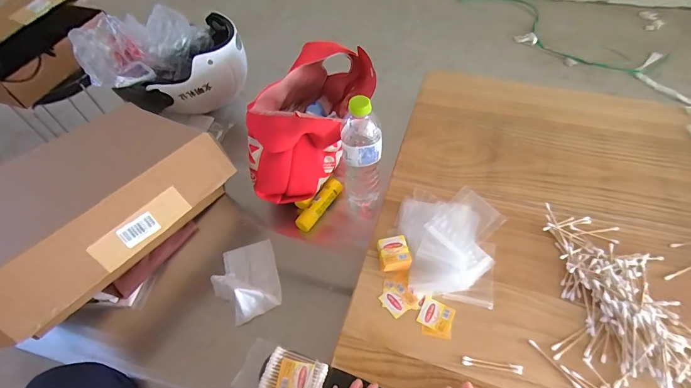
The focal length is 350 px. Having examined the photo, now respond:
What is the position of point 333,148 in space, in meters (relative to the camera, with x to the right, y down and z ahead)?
(-0.021, -0.082, 0.637)

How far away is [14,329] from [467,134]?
0.740 metres

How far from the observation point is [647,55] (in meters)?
1.663

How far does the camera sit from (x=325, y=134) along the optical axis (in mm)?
553

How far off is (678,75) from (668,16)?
50.7 centimetres

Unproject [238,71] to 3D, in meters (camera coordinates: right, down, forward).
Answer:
(-0.234, -0.267, 0.771)

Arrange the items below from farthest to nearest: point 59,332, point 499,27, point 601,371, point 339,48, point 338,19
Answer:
point 338,19
point 499,27
point 339,48
point 59,332
point 601,371

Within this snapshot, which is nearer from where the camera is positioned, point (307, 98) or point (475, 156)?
point (475, 156)

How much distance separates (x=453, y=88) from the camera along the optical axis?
80.1cm

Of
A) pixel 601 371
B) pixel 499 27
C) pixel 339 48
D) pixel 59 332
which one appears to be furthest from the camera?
pixel 499 27

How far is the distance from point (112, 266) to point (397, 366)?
0.409 metres

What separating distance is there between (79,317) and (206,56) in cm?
50.3

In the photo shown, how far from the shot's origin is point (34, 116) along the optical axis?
107.0 cm

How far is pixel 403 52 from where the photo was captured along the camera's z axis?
177.4 centimetres

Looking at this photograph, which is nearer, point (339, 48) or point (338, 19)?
point (339, 48)

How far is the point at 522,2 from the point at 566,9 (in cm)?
23.4

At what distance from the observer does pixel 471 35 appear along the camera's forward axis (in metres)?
1.863

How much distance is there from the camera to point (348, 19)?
2.088 metres

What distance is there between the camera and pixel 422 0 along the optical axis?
209.9 centimetres

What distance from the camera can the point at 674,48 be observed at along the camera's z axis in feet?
5.431

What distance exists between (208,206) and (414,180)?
1.291 ft

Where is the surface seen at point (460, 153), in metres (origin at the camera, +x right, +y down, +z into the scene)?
(0.216, -0.076, 0.662)

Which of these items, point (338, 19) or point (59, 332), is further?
point (338, 19)
